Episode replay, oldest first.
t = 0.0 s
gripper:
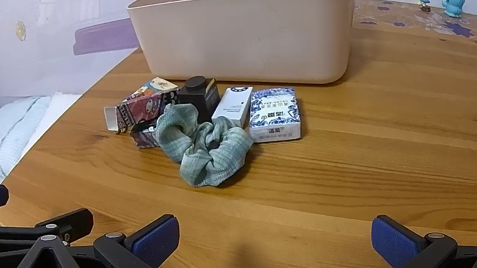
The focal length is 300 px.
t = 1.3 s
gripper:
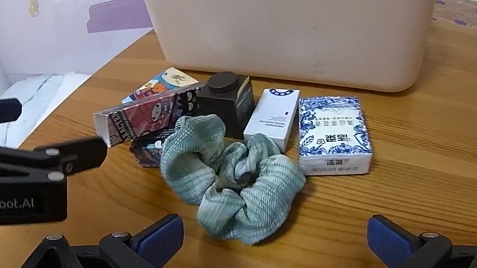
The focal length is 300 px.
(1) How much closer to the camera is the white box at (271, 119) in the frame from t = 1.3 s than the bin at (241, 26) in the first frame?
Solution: 0.079 m
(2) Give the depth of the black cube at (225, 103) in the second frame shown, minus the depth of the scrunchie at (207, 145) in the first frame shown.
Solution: -0.055 m
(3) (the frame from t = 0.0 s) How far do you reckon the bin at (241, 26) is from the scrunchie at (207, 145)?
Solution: 0.138 m
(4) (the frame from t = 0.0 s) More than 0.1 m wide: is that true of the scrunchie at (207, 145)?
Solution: no
